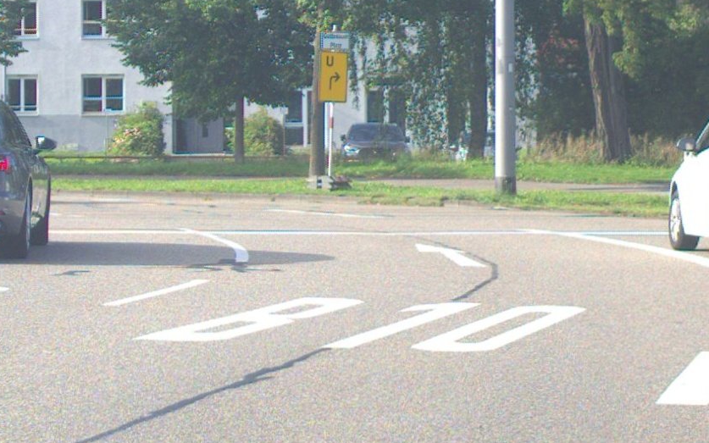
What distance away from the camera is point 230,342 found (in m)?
17.4

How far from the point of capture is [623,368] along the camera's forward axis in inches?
637

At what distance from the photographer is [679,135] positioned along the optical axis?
7042cm

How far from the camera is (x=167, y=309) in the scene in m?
20.0

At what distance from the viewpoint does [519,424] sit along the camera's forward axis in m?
13.2

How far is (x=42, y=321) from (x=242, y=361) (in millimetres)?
2610

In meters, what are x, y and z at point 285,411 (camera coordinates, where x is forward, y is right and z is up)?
(13.91, -0.33, -0.90)

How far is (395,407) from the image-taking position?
14.2 metres

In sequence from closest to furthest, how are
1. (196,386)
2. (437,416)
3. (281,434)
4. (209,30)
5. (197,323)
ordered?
(281,434) → (437,416) → (196,386) → (197,323) → (209,30)

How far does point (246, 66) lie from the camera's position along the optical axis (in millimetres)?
66210

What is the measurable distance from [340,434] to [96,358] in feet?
12.0

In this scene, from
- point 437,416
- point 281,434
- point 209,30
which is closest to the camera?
point 281,434

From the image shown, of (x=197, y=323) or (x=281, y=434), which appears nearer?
(x=281, y=434)

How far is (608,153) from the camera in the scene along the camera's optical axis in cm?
6288

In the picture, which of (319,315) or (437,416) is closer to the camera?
(437,416)

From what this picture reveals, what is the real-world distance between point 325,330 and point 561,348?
72.6 inches

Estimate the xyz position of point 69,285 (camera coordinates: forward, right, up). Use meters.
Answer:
(22.62, -2.22, -0.49)

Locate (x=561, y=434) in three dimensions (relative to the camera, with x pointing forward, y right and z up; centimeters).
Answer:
(1308, 92, -95)

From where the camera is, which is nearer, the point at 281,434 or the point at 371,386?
the point at 281,434

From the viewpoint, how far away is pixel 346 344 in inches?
689

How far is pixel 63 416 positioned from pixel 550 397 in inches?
102

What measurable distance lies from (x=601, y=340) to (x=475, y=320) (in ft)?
5.29

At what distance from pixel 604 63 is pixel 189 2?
11141mm
